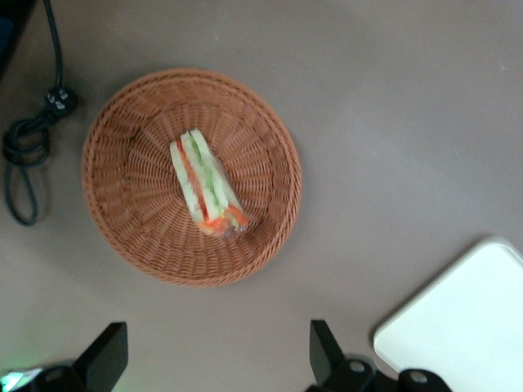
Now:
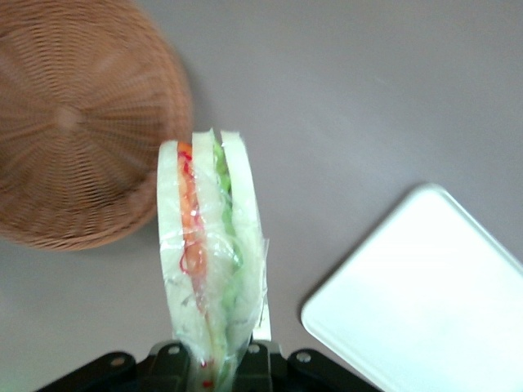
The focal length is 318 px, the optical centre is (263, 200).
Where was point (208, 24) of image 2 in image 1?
[314, 104]
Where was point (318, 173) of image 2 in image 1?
[396, 226]
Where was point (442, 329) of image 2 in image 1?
[496, 360]
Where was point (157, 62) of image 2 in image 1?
[276, 141]
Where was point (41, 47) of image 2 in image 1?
[182, 126]
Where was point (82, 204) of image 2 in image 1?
[203, 246]
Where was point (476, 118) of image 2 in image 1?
out of view
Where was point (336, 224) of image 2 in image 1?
[408, 268]
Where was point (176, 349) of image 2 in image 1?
on the gripper
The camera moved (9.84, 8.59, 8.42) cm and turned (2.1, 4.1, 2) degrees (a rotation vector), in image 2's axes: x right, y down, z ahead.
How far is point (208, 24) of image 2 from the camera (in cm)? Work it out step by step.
Same point in image 1: (314, 104)
Lens distortion: small
Corrected for the turn = (314, 104) rotated by (-2.1, -4.1, -2) degrees = (287, 116)
Disparity in y = 116 - 24 = 92 px
Pixels from centre = 116 - 200 = -84 px
Depth = (focal length · move down - pixels from centre · move ahead) / disparity = (318 · 8.59 - (-84) · 8.42) / 92 = (2731.62 - (-707.28)) / 92 = 3438.9 / 92 = 37.4 cm
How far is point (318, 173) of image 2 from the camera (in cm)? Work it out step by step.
Same point in image 1: (396, 226)
Lens distortion: small
Corrected for the turn = (396, 226) rotated by (-2.1, -4.1, -2) degrees = (371, 233)
Disparity in y = 233 - 173 = 60 px
Pixels from centre = 233 - 200 = 33 px
Depth = (focal length · move down - pixels from centre · move ahead) / disparity = (318 · 8.59 - 33 · 8.42) / 60 = (2731.62 - 277.86) / 60 = 2453.76 / 60 = 40.9 cm
